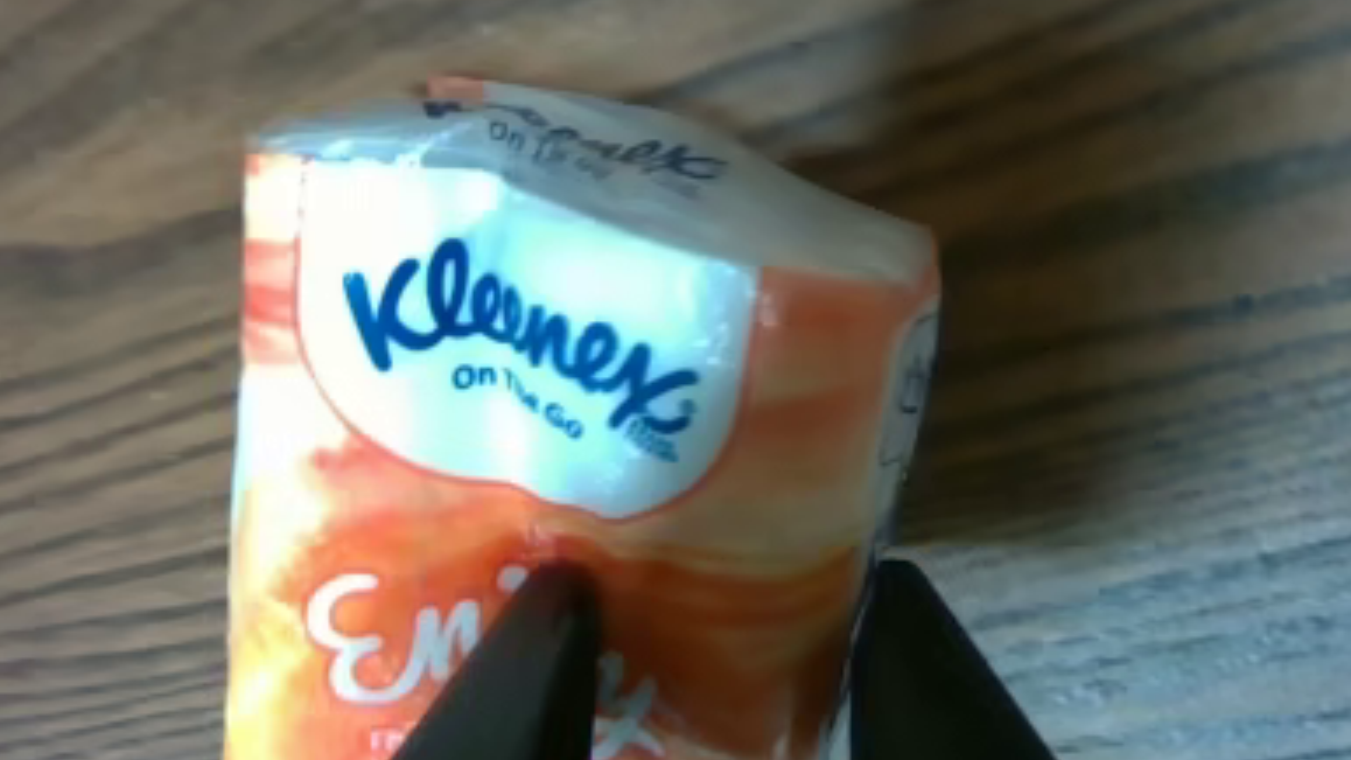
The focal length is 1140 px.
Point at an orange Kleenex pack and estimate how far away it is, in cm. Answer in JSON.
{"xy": [593, 327], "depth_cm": 8.1}
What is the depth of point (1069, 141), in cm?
9.4
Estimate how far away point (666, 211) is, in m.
0.083
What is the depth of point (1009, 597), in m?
0.105
